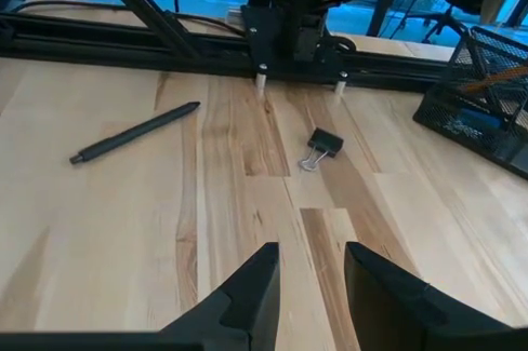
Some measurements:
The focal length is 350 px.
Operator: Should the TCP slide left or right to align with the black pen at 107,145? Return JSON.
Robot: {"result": "left"}
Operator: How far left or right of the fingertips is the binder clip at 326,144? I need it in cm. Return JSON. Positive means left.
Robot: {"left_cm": -3.2}
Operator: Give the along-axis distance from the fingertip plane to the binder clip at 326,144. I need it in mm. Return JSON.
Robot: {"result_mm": 264}
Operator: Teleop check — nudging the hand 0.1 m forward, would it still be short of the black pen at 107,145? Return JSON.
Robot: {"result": true}
